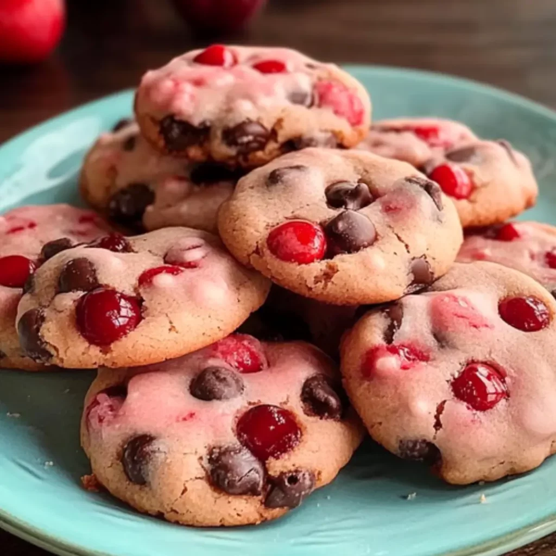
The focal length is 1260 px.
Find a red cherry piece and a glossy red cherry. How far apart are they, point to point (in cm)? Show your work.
Red cherry piece: at (268, 431), depth ~ 29.0 cm
Glossy red cherry: at (107, 316), depth ~ 29.4 cm
Difference across the image ~ 4.6 cm
Depth difference = 29.4 - 29.0 = 0.4 cm
Total distance = sqrt(difference across the image**2 + depth difference**2) = sqrt(4.6**2 + 0.4**2) = 4.6 cm
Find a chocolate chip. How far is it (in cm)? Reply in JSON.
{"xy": [235, 470], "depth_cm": 28.4}
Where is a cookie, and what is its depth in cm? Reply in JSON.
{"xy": [221, 433], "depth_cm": 28.9}
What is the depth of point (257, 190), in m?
0.322
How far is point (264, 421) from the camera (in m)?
0.291
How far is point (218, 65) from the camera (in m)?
0.357
